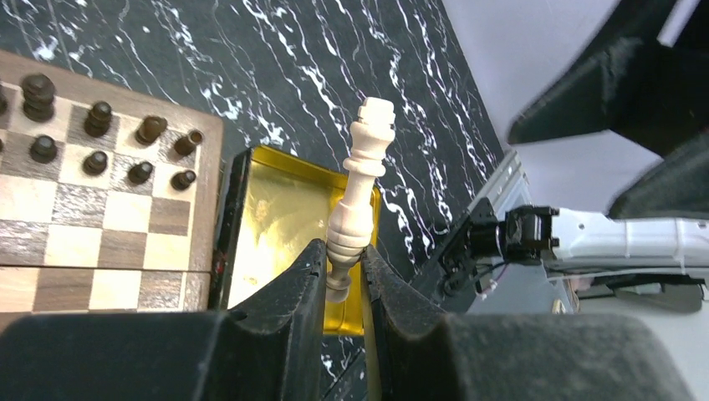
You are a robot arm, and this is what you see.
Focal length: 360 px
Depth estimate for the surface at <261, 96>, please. 15.8 inches.
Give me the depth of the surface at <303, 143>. 17.0 inches.
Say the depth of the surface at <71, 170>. 10.1 inches.
